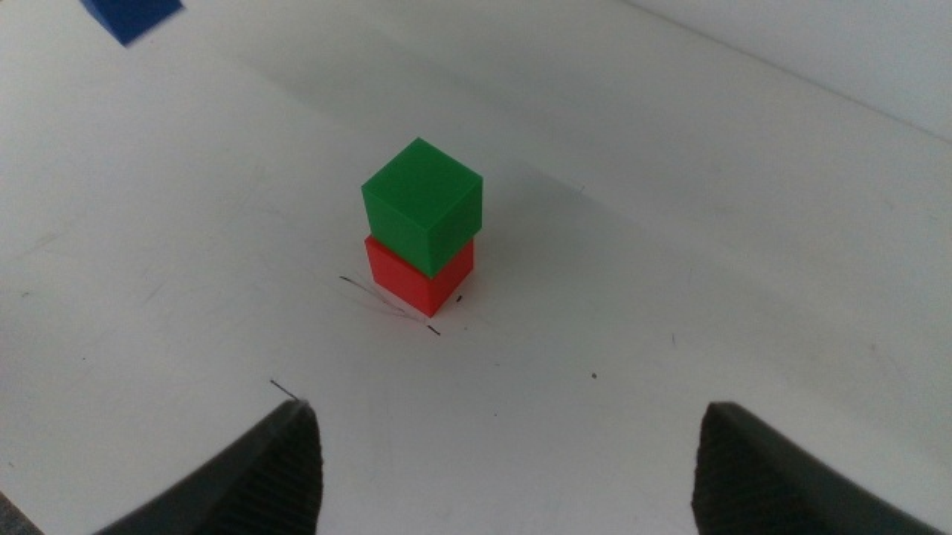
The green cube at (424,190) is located 26.9 cm from the end effector's fingertips.
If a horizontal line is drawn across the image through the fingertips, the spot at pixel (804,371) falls above it.
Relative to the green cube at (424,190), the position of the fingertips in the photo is lower.
